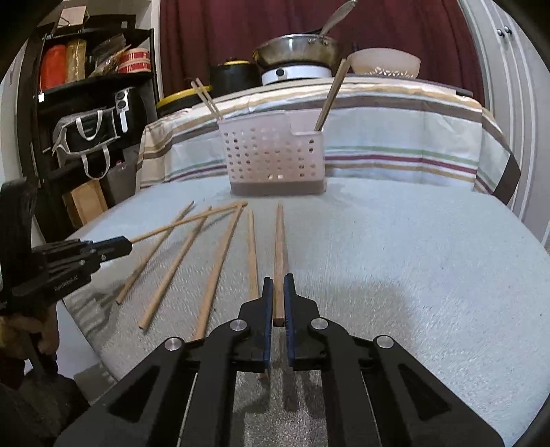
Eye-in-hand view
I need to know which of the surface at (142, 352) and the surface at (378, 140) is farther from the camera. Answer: Probably the surface at (378, 140).
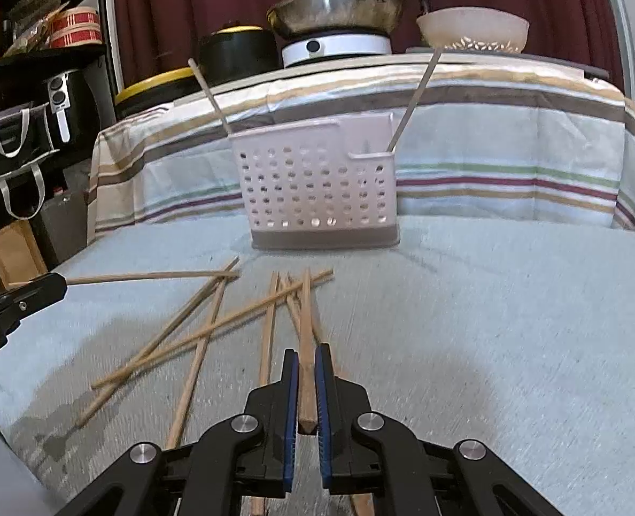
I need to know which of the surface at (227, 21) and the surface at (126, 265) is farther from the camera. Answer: Probably the surface at (227, 21).
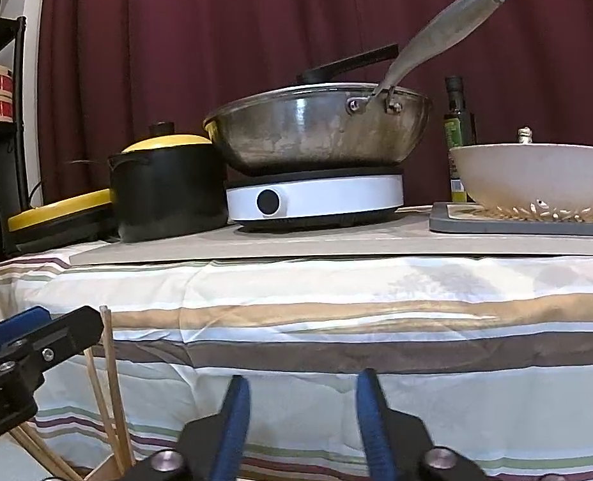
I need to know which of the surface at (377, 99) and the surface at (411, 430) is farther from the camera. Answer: Probably the surface at (377, 99).
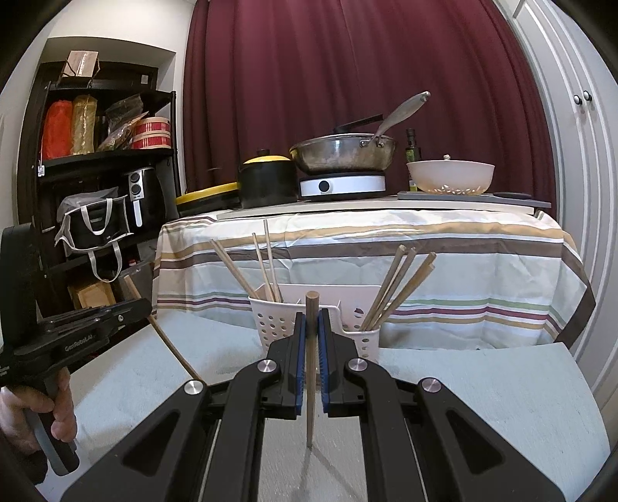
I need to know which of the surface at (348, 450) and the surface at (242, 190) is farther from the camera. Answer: Probably the surface at (242, 190).
